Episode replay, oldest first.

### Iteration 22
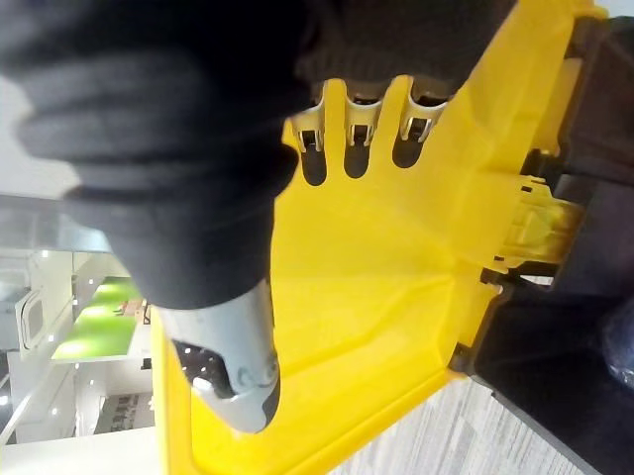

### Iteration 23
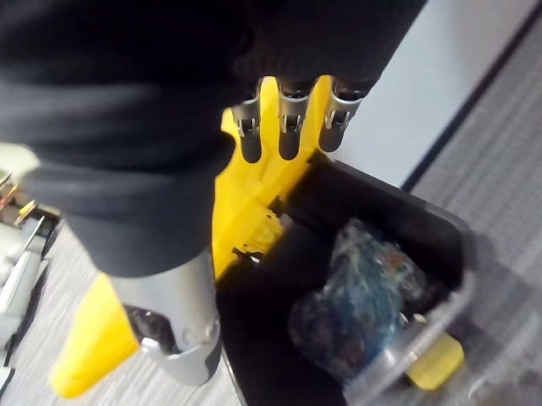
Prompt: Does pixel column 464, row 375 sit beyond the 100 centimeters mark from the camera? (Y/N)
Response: N.

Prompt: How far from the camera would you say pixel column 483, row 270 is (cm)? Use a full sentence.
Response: Measured from the camera, pixel column 483, row 270 is 54.0 centimeters away.

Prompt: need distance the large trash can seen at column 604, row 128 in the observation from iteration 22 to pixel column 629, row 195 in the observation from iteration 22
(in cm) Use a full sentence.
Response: A straight line from the large trash can seen at column 604, row 128 in the observation from iteration 22 to pixel column 629, row 195 in the observation from iteration 22 would be 4.0 centimeters long.

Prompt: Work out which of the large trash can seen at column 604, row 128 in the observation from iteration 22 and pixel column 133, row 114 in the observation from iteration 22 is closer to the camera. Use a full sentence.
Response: Of the large trash can seen at column 604, row 128 in the observation from iteration 22 and pixel column 133, row 114 in the observation from iteration 22, the lower depth value goes to pixel column 133, row 114 in the observation from iteration 22.

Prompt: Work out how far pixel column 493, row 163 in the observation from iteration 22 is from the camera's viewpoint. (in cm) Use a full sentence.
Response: The camera is separated from pixel column 493, row 163 in the observation from iteration 22 by 16.1 centimeters.

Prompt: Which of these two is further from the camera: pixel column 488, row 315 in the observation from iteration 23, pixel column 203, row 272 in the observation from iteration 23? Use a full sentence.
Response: Of pixel column 488, row 315 in the observation from iteration 23 and pixel column 203, row 272 in the observation from iteration 23, the one with the larger depth is pixel column 488, row 315 in the observation from iteration 23.

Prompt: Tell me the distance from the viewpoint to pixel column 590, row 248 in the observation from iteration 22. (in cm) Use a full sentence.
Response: The camera sees pixel column 590, row 248 in the observation from iteration 22 at a depth of 16.2 centimeters.

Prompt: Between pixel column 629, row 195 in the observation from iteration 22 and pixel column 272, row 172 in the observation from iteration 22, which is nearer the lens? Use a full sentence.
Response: Between pixel column 629, row 195 in the observation from iteration 22 and pixel column 272, row 172 in the observation from iteration 22, the nearer to the camera turns out to be pixel column 272, row 172 in the observation from iteration 22.

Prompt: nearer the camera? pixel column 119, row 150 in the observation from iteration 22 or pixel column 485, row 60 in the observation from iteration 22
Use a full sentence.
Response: Between pixel column 485, row 60 in the observation from iteration 22 and pixel column 119, row 150 in the observation from iteration 22, the nearer to the camera turns out to be pixel column 119, row 150 in the observation from iteration 22.

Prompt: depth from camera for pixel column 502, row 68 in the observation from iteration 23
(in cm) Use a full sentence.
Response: The depth of pixel column 502, row 68 in the observation from iteration 23 is 69.3 centimeters.

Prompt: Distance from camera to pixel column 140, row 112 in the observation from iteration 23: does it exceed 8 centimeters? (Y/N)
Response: N.

